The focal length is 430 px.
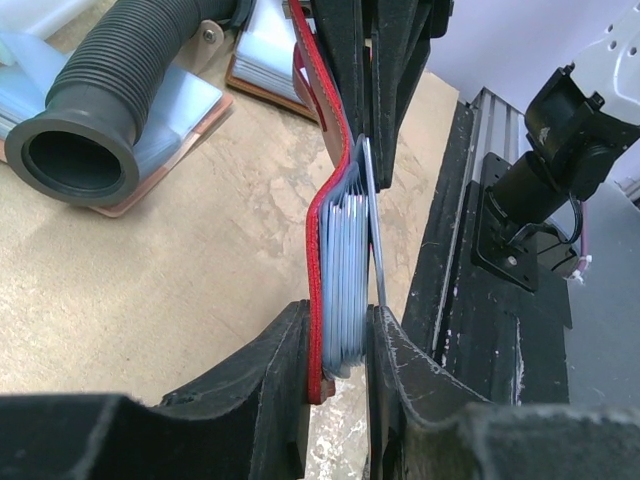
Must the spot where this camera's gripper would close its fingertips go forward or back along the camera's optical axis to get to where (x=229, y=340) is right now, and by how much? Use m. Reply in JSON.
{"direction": "forward", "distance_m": 0.100}

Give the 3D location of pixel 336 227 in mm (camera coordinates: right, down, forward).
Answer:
(6, -4, 144)

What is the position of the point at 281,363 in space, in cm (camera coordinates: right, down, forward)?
(-0.8, 2.6, 9.3)

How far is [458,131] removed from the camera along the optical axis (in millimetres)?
540

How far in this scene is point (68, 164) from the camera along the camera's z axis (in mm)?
237

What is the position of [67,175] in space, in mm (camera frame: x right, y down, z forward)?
(-130, -33, 236)

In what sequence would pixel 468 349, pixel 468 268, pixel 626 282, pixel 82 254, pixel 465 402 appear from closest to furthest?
1. pixel 465 402
2. pixel 82 254
3. pixel 468 349
4. pixel 468 268
5. pixel 626 282

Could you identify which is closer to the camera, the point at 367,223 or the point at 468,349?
the point at 367,223

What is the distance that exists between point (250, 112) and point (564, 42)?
1.572 ft

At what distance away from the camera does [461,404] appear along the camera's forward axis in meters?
0.07

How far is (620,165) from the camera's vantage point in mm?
639

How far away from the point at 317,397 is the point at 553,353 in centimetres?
29.7

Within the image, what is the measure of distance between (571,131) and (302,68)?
0.851 feet

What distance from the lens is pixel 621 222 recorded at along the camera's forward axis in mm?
566

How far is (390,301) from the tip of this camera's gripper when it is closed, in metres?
0.17

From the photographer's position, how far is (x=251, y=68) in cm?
38.9

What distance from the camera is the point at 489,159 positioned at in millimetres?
501

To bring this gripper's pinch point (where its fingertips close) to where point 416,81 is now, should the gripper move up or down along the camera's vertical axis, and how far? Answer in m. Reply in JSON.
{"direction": "up", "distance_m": 0.097}

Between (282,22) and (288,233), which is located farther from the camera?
(282,22)

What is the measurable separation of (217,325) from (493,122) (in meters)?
0.51

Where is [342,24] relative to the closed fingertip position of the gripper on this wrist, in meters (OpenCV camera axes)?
(0.001, -0.102, 0.005)

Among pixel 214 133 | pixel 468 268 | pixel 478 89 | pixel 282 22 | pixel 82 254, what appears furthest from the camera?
pixel 478 89

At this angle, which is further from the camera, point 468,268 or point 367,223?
point 468,268

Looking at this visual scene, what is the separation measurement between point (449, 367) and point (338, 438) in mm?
101

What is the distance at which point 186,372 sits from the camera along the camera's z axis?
0.23 meters

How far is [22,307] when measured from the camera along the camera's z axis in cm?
21.8

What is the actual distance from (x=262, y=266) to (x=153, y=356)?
0.288 ft
